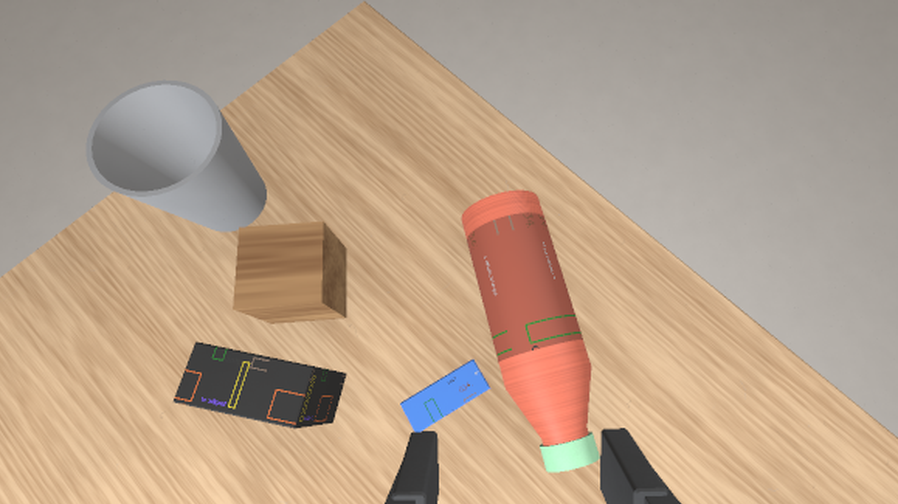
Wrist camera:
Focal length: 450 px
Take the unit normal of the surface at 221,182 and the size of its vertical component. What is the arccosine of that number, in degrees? 82 deg
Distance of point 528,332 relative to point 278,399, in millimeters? 129 mm
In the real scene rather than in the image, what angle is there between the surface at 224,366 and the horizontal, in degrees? 0 deg
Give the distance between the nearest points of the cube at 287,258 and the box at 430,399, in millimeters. 66 mm
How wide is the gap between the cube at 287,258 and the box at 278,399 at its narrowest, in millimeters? 20 mm
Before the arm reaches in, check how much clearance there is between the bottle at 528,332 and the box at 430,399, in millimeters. 10 mm
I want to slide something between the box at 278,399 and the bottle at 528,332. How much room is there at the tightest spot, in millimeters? 92 mm
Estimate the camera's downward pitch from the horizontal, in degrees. 71 deg
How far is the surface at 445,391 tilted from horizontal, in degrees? 0 deg
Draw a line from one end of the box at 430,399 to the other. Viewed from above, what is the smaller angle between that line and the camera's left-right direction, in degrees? 30 deg
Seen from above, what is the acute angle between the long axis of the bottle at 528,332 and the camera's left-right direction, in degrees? 77 deg
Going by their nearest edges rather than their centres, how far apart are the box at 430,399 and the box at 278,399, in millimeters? 39 mm
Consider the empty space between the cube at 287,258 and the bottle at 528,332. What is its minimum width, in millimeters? 79 mm
